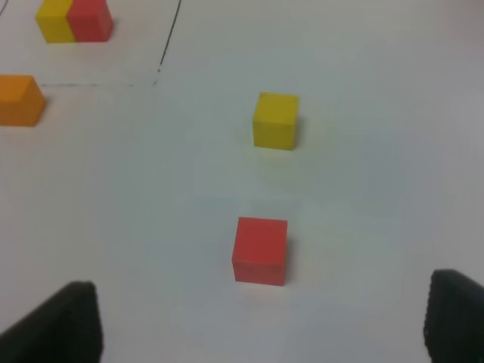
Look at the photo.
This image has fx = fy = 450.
What's the approach-axis offset to the orange cube at (23, 101) from the fingertips (centimeters)? Answer: 38.2 cm
How far must the jaws travel forward to reach the level of the yellow block at (274, 122) (centimeters)? Answer: 32.9 cm
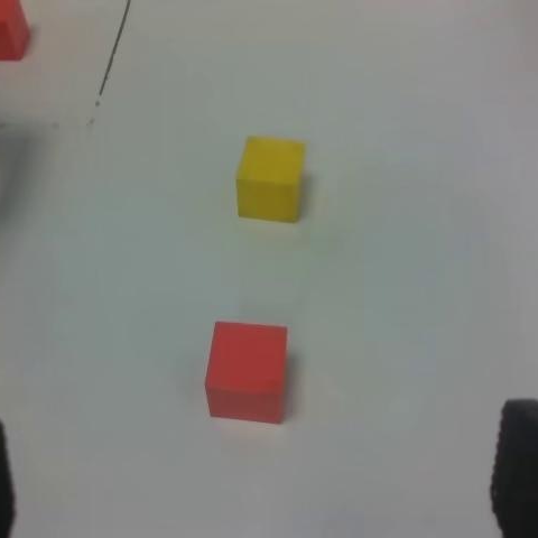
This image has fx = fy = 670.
What's the approach-axis offset to the yellow block at (269, 176) from the fingertips (centimeters)? Answer: 33.3 cm
How far must the jaws travel forward to reach the level of the red cube at (247, 363) (centimeters)? Answer: 21.5 cm
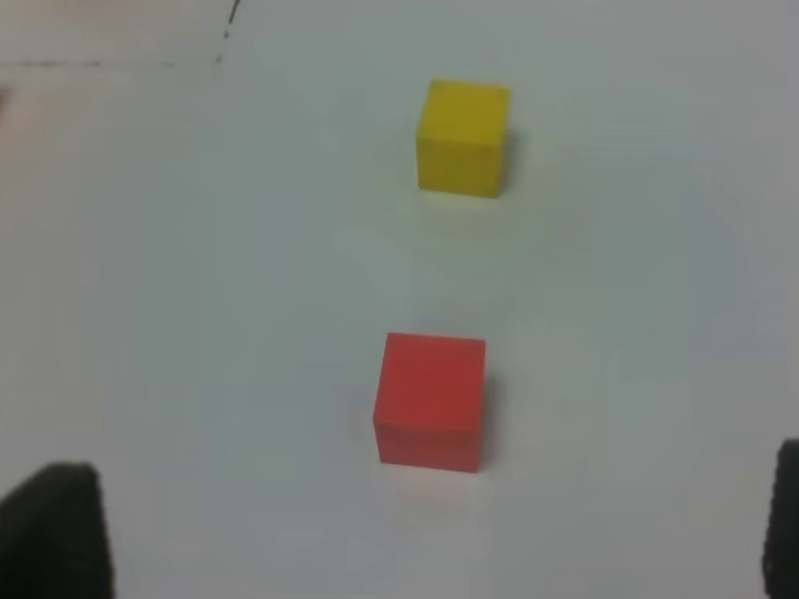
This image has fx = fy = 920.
What's the approach-axis offset to the red cube at (430, 389) from the fingertips (centimeters)? Answer: 21.4 cm
How far must the jaws travel forward to reach the level of the yellow block at (464, 115) (centimeters)? Answer: 34.3 cm
